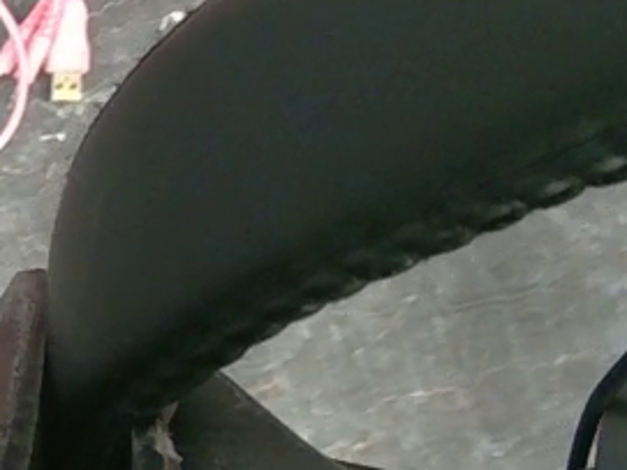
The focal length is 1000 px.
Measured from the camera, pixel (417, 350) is 44.8 centimeters away.
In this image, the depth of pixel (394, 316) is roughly 44.5 centimeters.
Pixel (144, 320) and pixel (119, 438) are 1.4 centimeters apart.
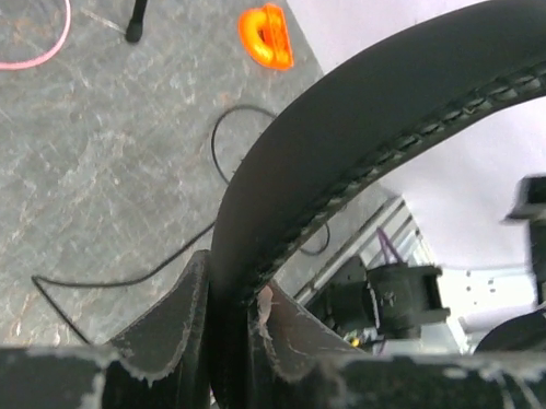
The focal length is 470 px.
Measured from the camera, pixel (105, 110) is 48.2 centimeters away.
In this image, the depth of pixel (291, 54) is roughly 71.1 centimeters.
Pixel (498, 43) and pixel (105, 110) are 46.0 centimeters apart.
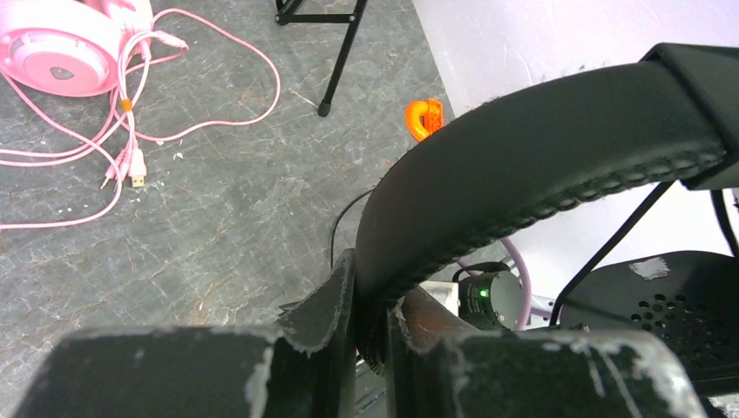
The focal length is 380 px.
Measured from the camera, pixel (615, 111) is 6.8 centimeters away.
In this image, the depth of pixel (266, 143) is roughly 53.2 centimeters.
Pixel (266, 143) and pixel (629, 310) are 47.2 centimeters apart.
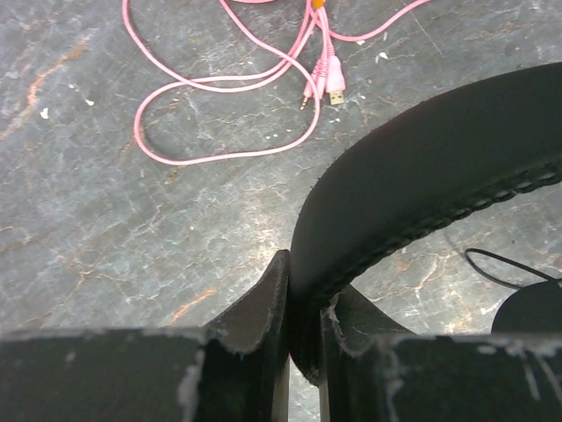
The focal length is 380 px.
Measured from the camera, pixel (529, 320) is 17.1 centimeters away.
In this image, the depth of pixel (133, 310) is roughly 39.4 centimeters.
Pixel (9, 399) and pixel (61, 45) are 43.2 centimeters apart.
